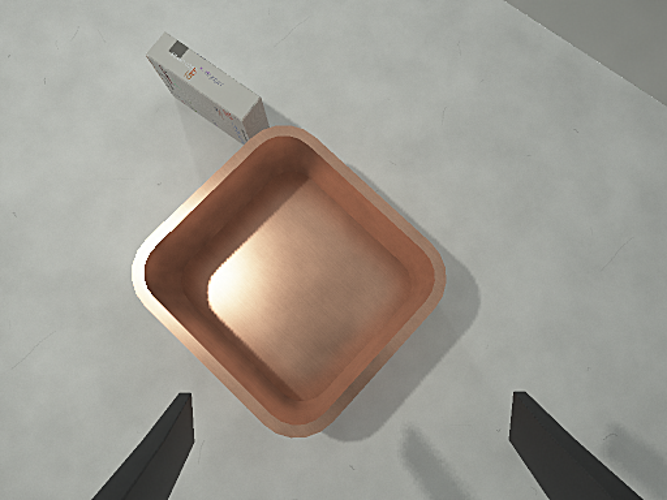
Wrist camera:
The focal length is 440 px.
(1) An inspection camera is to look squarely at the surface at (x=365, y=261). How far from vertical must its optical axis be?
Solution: 0 deg.
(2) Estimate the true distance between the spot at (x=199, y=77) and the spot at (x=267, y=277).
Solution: 15.1 centimeters.
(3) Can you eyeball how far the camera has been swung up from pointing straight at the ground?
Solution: 8 deg.
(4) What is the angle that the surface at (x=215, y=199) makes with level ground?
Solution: 90 deg.
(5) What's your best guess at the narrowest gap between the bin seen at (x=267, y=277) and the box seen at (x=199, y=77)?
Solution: 2.0 centimeters.
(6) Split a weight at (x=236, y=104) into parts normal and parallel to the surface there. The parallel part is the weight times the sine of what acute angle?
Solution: 0 deg.
